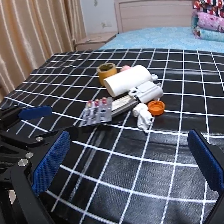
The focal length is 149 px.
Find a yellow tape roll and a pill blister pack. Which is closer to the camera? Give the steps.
Yellow tape roll: pixel (106, 72), depth ≈ 33.9 cm
Pill blister pack: pixel (98, 113), depth ≈ 27.3 cm
Compare the depths: 27.3 < 33.9
Answer: pill blister pack
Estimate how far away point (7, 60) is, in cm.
102.9
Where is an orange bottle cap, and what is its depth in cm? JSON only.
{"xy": [156, 107], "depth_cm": 27.0}
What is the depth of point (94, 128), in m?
0.256
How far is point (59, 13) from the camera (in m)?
1.539
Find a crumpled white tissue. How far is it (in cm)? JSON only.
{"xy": [143, 115], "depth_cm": 24.2}
